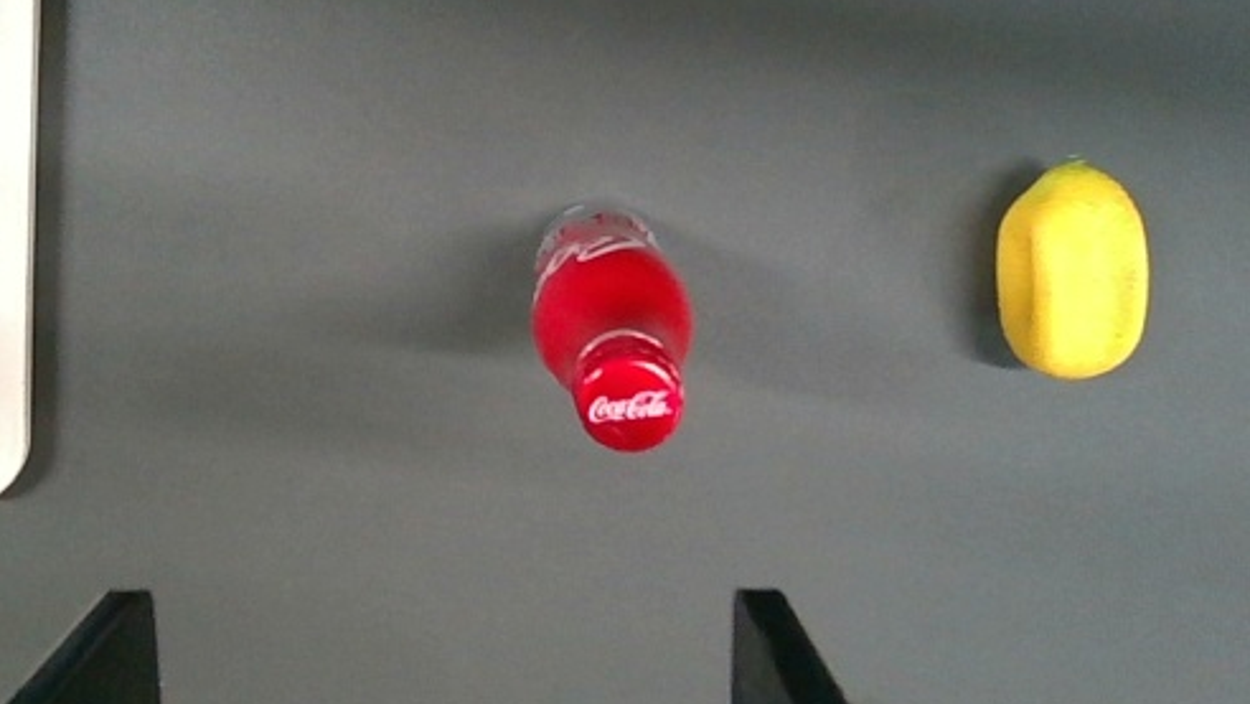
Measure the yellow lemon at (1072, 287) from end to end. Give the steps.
True size ≈ 8.5 cm
Edges: (1072, 161), (1072, 377)
Size in pixels = 377 − 161 = 216 px
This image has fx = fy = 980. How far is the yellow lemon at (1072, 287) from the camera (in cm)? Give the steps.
Distance = focal length × true size / size in pixels = 980 × 8.5 / 216 = 38.6 cm
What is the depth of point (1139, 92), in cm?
40.0
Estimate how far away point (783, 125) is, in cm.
40.9
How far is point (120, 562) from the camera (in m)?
0.465
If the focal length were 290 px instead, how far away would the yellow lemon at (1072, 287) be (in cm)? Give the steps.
Distance = focal length × true size / size in pixels = 290 × 8.5 / 216 = 11.4 cm
